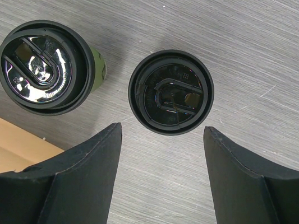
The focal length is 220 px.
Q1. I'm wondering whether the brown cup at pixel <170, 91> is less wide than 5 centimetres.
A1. no

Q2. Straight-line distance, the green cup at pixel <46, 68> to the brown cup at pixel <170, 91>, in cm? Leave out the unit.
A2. 11.5

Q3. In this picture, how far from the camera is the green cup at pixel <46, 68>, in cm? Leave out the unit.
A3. 19.4

